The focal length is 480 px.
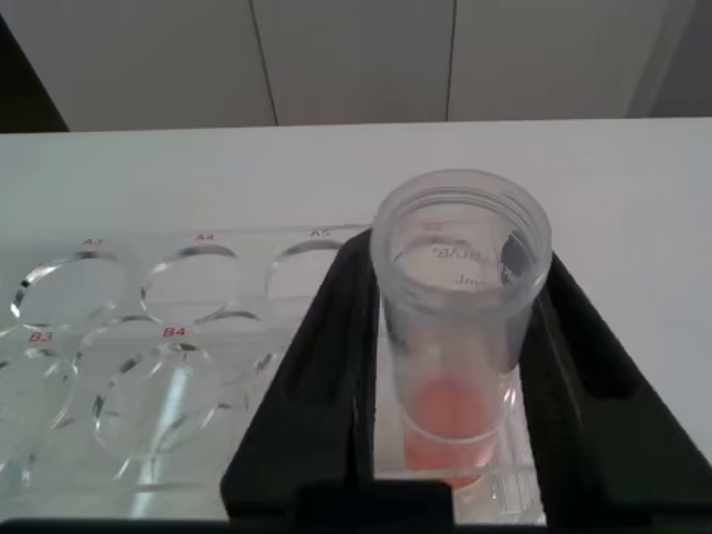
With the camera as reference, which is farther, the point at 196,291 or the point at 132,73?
the point at 132,73

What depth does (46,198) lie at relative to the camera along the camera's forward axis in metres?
0.28

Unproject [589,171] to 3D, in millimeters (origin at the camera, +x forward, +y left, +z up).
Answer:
(265, -135, 55)

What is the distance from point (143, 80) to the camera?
950 millimetres

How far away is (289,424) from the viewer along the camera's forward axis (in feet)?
0.24

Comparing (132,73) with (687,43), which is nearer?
(687,43)

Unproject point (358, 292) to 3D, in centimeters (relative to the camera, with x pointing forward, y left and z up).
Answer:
(10.1, -0.1, -0.5)

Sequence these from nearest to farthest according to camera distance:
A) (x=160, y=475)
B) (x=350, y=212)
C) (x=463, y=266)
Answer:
(x=463, y=266)
(x=160, y=475)
(x=350, y=212)

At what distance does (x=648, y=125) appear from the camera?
28.8cm

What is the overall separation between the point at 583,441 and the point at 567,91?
0.93m

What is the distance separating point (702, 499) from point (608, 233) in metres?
0.20

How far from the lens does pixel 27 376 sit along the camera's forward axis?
20.4cm

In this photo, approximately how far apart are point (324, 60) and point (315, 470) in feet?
3.18

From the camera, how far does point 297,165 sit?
285 mm

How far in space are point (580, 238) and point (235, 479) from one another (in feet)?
0.70

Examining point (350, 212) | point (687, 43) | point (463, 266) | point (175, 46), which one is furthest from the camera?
point (175, 46)

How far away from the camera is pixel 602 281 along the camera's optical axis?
8.40 inches

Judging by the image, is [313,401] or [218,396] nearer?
[313,401]

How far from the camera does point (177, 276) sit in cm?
23.6

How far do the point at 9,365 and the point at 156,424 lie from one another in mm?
75

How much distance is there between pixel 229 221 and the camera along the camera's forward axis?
0.852 feet

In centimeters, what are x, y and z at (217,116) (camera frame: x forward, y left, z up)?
(101.5, 28.4, 31.2)

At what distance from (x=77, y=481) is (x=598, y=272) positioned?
22.7 centimetres
